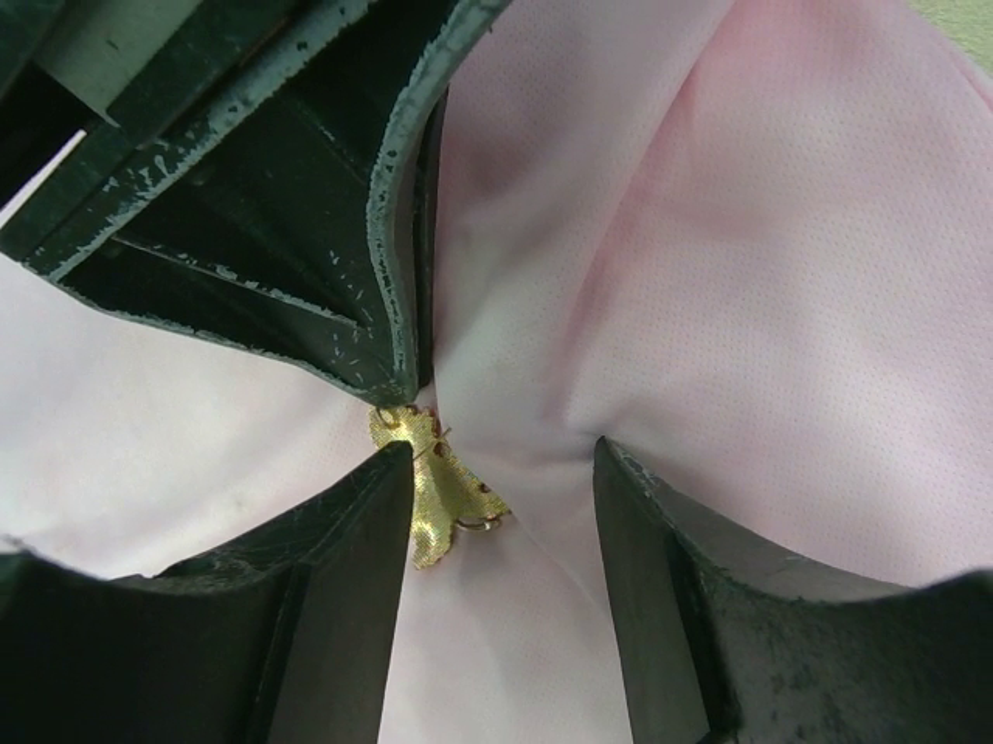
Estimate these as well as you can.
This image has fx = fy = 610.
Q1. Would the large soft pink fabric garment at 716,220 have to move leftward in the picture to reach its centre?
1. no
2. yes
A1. 2

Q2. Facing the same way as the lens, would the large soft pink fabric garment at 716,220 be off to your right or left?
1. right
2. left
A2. 1

